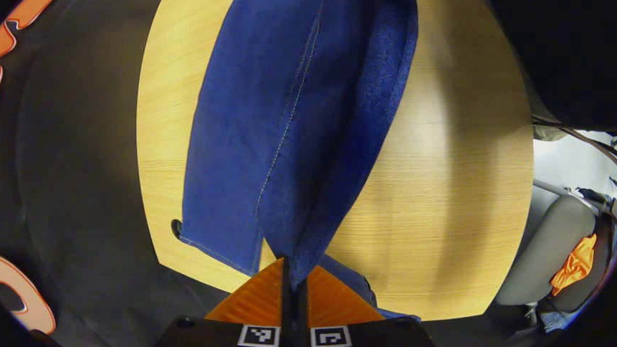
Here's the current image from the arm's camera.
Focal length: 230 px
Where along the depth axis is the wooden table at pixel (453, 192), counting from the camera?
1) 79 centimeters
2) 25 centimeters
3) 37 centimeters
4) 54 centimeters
2
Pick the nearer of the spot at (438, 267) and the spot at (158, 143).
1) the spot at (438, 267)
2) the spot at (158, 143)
1
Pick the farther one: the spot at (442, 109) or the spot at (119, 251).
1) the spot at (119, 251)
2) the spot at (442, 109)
1
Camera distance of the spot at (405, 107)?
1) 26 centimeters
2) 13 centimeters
1
